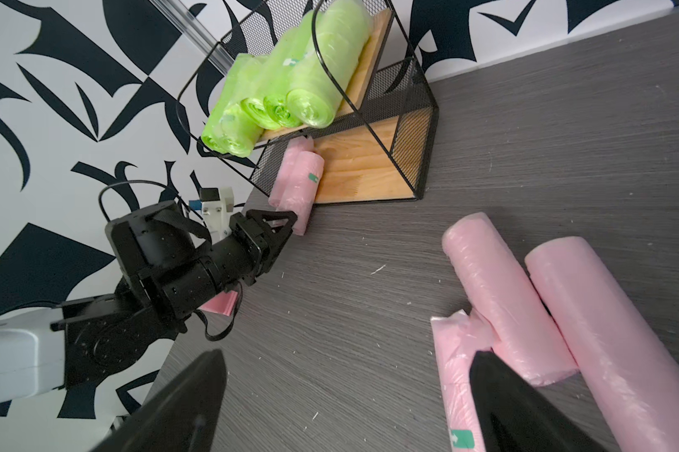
Query: How far away does the pink roll at (658, 414) sit from the point where this was shot? Measure in m. Round it.
Result: 0.16 meters.
Query: How far away does the green-labelled roll at (346, 21) sit from the point where this was shot? Measure in m. Round it.
Result: 0.29 meters.
Query: Q: lateral offset of the green-labelled roll at (346, 21) from the end effector's fingertips. Measure in m. Round it.
Result: Left: 0.01 meters.
